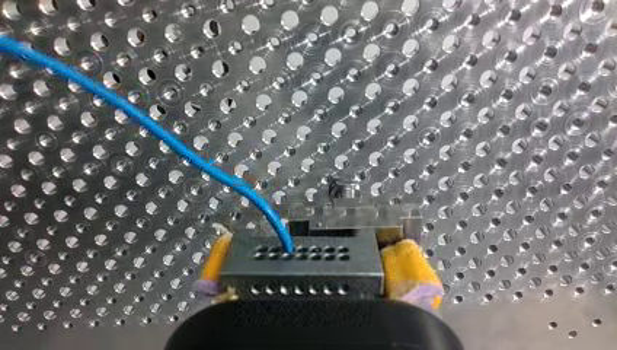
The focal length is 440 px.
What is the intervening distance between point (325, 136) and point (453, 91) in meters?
0.074

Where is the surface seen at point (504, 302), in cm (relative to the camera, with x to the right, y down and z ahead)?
(13.7, 8.1, 31.1)

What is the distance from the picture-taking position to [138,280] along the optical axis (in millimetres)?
295

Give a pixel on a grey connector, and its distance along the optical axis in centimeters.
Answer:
(301, 271), 15.5 centimeters

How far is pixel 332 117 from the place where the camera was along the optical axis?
0.807 ft

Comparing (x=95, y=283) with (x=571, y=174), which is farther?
(x=95, y=283)

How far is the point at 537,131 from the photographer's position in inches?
9.92

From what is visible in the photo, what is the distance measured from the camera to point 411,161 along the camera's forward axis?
0.852 ft

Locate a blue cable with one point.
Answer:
(147, 123)

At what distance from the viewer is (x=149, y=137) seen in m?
0.252

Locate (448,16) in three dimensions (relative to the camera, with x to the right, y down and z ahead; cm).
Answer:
(7.0, -8.6, 22.2)

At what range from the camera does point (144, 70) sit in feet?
0.777

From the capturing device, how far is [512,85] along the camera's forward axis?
0.239m

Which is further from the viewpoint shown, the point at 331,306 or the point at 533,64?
the point at 533,64

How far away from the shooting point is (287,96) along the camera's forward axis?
0.241 metres

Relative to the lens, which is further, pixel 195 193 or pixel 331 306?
pixel 195 193

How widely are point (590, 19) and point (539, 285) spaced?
0.572ft

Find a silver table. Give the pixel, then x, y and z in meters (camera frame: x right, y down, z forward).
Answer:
(472, 110), at (0.090, -0.043, 0.244)

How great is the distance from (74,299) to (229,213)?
13.0 cm

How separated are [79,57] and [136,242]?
11.5cm
